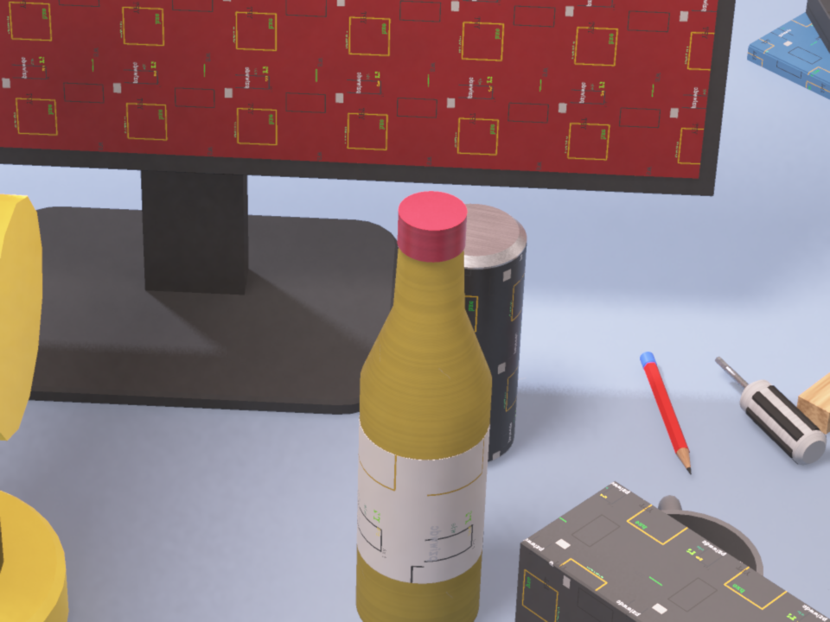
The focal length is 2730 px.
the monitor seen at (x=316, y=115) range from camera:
142 cm.
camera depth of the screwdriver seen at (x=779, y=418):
141 cm.
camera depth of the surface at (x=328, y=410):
143 cm.
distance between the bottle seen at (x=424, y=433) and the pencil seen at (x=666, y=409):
25 cm.
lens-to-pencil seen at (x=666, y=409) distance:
144 cm.
